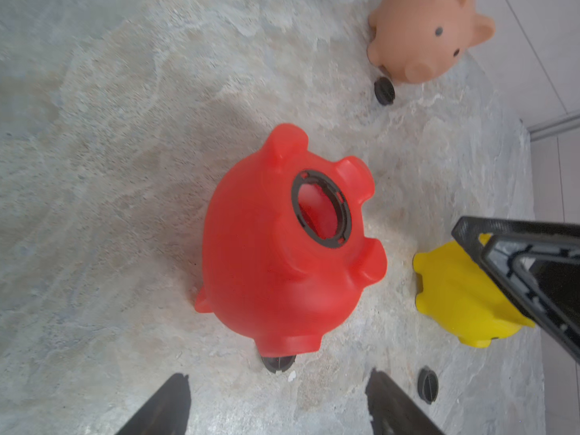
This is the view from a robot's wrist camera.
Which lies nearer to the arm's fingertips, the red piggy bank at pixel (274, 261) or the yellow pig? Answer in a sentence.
For the red piggy bank versus the yellow pig, the item nearer the tool tip is the red piggy bank.
